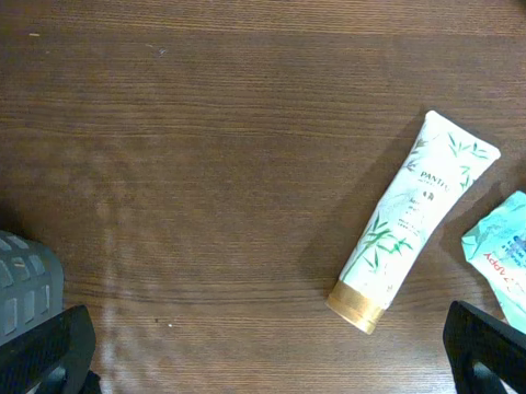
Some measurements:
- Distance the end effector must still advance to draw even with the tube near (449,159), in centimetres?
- approx. 23.9 cm
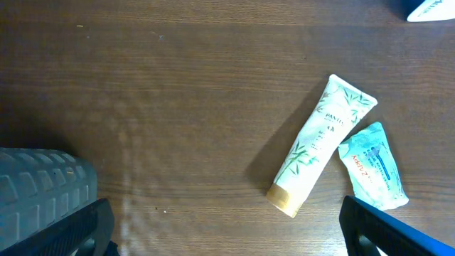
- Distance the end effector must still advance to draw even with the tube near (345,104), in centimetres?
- approx. 24.3 cm
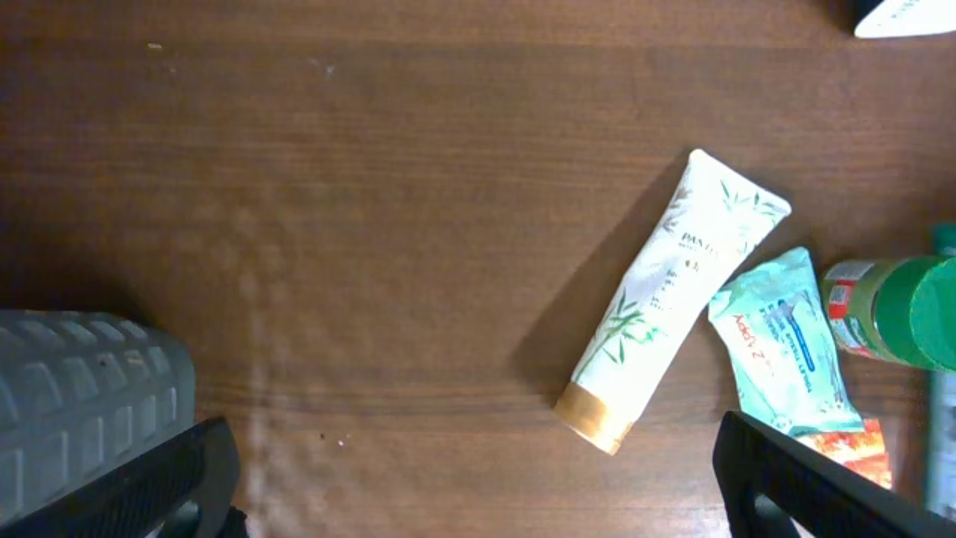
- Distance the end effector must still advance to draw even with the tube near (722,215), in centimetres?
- approx. 24.0 cm
